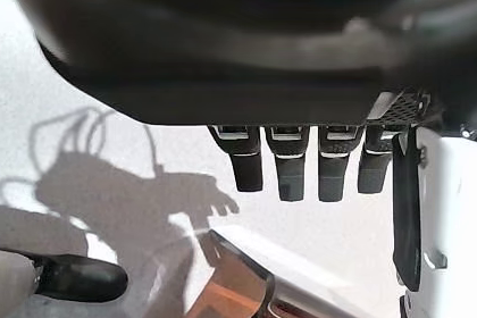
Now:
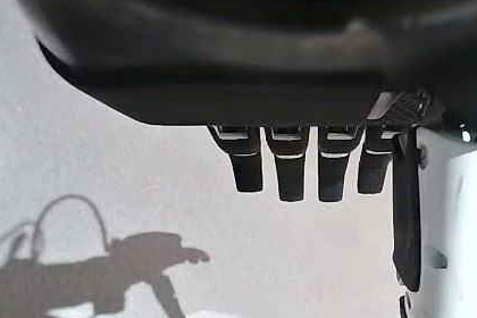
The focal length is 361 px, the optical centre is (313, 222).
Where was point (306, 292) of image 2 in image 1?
[340, 235]
